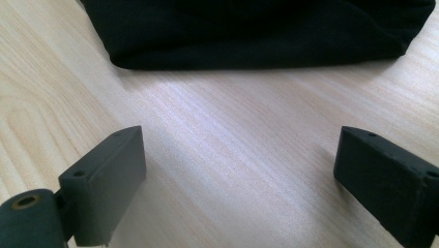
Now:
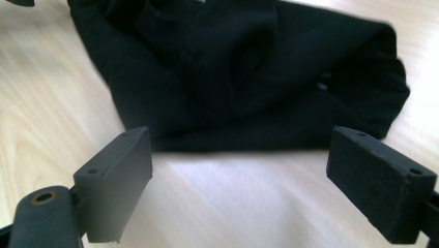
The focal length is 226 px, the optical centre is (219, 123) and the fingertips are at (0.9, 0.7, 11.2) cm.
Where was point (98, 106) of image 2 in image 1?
[71, 26]
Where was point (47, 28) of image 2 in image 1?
out of view
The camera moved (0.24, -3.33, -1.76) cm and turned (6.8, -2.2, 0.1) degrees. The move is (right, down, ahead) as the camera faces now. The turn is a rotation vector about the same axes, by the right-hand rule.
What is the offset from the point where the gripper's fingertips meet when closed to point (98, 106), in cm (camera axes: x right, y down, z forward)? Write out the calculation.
Same point in image 1: (71, 26)
Lens distortion: small
With the camera's turn undone = (71, 26) rotated by (-6.8, 2.2, -0.1) degrees = (89, 58)
Shift in y = 58 − 106 = -48 px
Pixels from centre = 58 − 123 = -65 px
Depth = (focal length × move down − pixels from centre × move ahead) / shift = (226 × (-3.33) − (-65) × (-1.76)) / (-48) = (-752.58 − 114.4) / (-48) = -866.98 / (-48) = 18.1 cm
Right of the camera = (x − centre x) × depth / focal length = (98 − 219) × 18.1 / 226 = -9.7 cm
Down from the camera = (y − centre y) × depth / focal length = (106 − 123) × 18.1 / 226 = -1.4 cm
From the fingertips = (right, down, depth) − fingertips = (-9.7, -1.4, 18.1) − (0.9, 0.7, 11.2) = (-10.6, -2.1, 6.9) cm
Between the fingers? no
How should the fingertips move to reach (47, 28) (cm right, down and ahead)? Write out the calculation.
Same point in image 1: out of view, so can't triangulate
Estimated depth ≈ 24.1 cm
Right of the camera ≈ -18.6 cm
Down from the camera ≈ -10.3 cm
From the fingertips = (right, down, depth) − fingertips = (-18.6, -10.3, 24.1) − (0.9, 0.7, 11.2) = (-19.5, -11.0, 12.9) cm
Between the fingers? no
